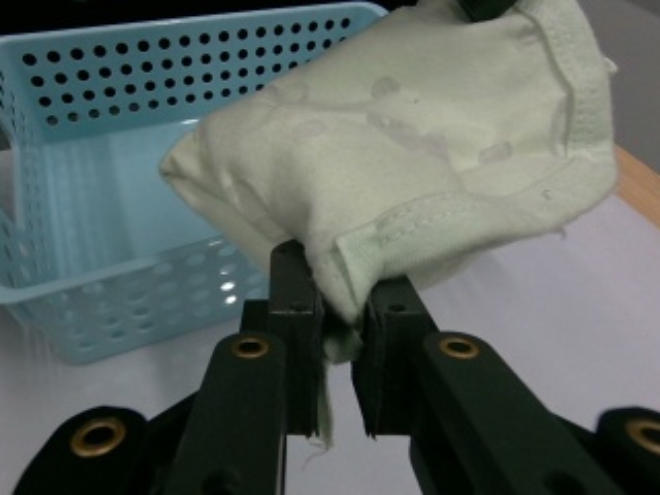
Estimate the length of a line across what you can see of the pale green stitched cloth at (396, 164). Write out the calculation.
Real span ≈ 10.5 cm
Endpoints: (244, 251), (601, 50)
Span in pixels = √((601 - 244)² + (251 - 50)²) = 410 px
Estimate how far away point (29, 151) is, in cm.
29.8
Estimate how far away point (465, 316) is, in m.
0.276
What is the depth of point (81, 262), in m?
0.279
